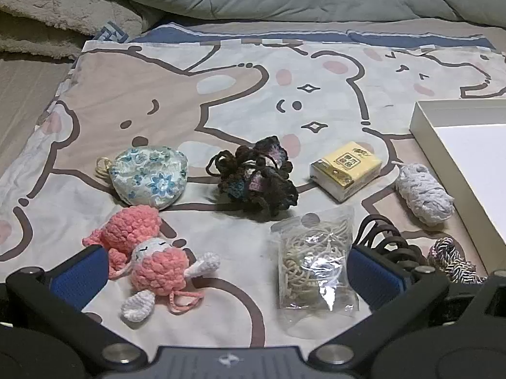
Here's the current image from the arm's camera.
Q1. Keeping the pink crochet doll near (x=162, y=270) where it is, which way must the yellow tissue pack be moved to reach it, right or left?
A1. left

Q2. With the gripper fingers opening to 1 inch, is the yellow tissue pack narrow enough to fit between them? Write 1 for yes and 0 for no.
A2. 0

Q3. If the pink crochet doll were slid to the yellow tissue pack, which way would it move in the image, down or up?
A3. up

